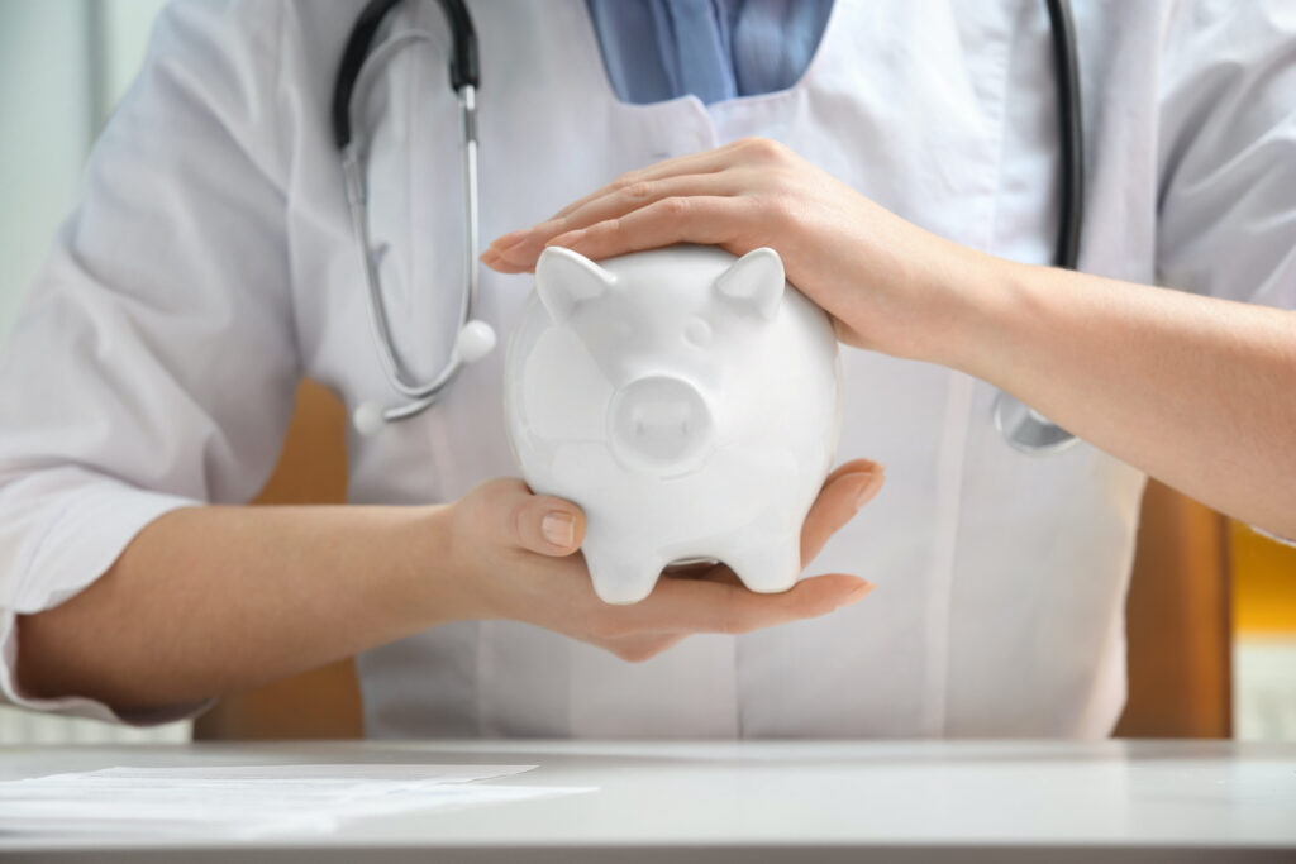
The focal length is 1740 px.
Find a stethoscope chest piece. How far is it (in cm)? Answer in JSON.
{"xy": [1029, 428], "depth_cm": 86.4}
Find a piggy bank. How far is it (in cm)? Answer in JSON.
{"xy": [676, 410], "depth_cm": 64.6}
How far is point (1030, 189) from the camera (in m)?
0.892
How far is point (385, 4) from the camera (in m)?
0.926
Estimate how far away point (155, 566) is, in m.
0.860
